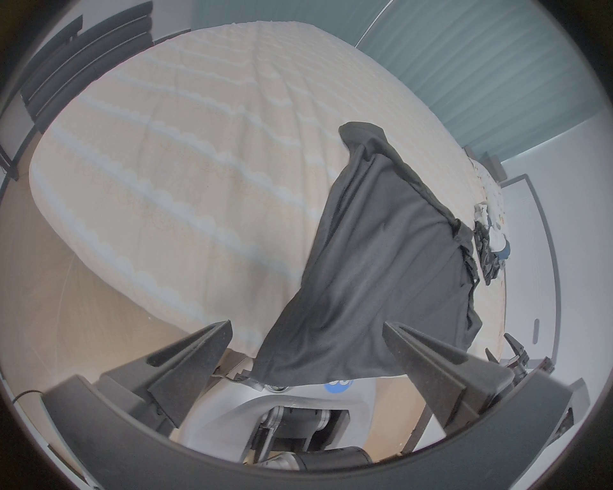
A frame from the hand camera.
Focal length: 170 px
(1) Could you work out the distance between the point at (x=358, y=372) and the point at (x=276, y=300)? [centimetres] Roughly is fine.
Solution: 15 cm.
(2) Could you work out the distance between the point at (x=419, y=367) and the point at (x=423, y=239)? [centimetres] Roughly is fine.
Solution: 29 cm.
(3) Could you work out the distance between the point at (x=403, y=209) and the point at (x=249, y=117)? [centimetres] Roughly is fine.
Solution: 28 cm.
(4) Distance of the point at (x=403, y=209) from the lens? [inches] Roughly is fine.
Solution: 10 in.
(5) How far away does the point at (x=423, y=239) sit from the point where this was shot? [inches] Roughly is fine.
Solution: 11 in.
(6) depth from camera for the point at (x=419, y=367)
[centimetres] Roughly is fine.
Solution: 5 cm.
